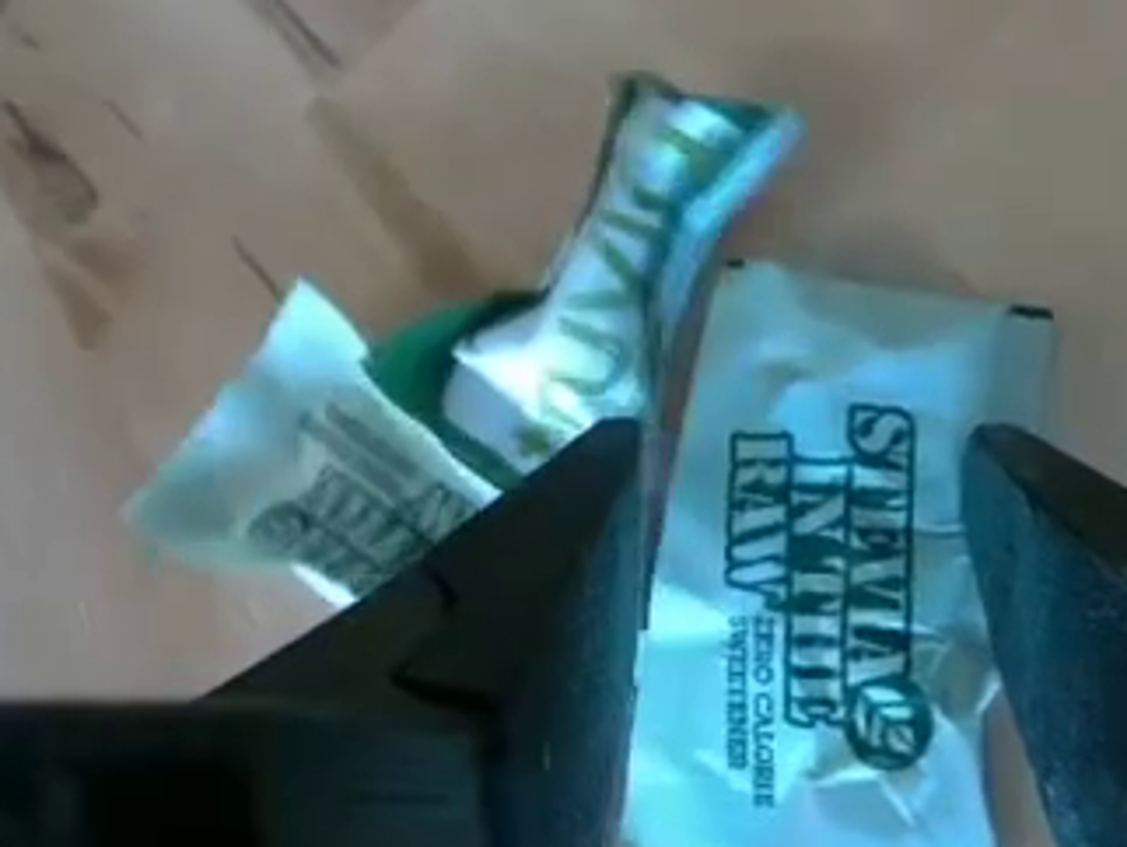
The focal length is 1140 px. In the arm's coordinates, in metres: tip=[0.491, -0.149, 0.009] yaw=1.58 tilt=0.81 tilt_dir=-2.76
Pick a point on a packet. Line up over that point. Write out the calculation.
Packet: pixel (813, 645)
Going straight down, the gripper lands at: (830, 490)
Error right in the picture ≈ -0.002 m
Error up in the picture ≈ -0.014 m
Picture right, in the arm's axes = (cos(yaw), sin(yaw)) = (cos(1.58), sin(1.58)) = (-0.009, 1.000)
Picture up, in the arm's axes = (-sin(yaw), cos(yaw)) = (-1.000, -0.009)
Move = error right × picture right + error up × picture up = -0.002 × (-0.009, 1.000) + (-0.014) × (-1.000, -0.009) = (0.014, -0.002) m
Target = tip + move = (0.491, -0.149) + (0.014, -0.002) = (0.505, -0.151) m
Distance to move = √(0.014² + (-0.002)²) = 0.014 m
Already lined up (within 0.02 m)? 0.014 < 0.02, so yes
